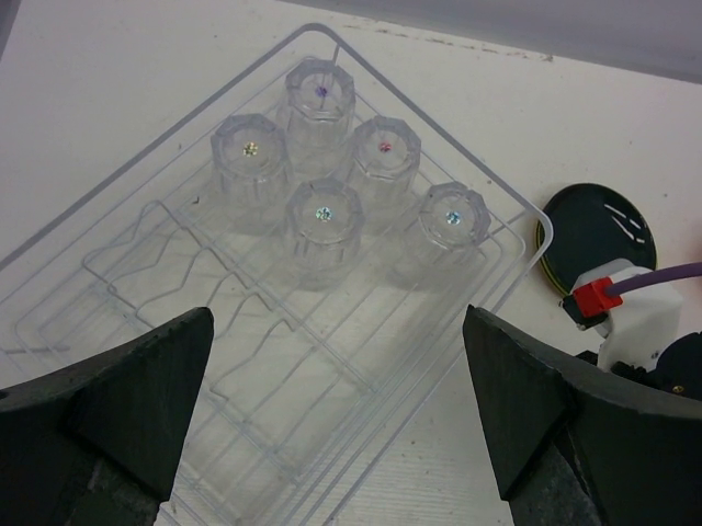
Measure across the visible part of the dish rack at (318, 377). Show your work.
Physical size: about 40.0 cm
Edges: (119, 170), (413, 415)
Size in the image = sqrt((413 - 119)^2 + (415 - 170)^2) = 383 px
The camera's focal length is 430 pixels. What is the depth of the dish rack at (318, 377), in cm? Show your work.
Depth = focal length * physical size / size in the image = 430 * 40.0 / 383 = 44.9 cm
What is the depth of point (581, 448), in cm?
7.4
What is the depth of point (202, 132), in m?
0.47
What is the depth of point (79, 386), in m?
0.08
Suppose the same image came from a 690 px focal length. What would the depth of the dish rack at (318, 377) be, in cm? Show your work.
Depth = focal length * physical size / size in the image = 690 * 40.0 / 383 = 72.1 cm
